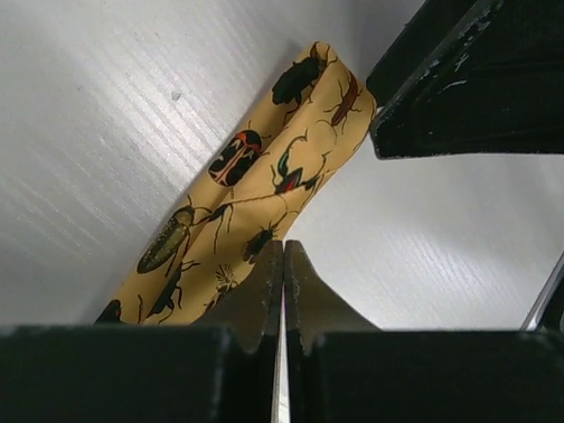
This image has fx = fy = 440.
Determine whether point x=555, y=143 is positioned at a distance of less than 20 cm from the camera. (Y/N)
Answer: Y
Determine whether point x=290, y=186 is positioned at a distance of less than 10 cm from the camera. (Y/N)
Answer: N
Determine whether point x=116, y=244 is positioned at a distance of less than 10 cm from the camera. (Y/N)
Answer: N
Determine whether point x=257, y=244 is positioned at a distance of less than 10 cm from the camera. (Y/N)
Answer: N
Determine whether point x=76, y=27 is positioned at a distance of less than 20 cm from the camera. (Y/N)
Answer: Y
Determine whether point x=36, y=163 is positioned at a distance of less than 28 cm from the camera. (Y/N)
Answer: Y
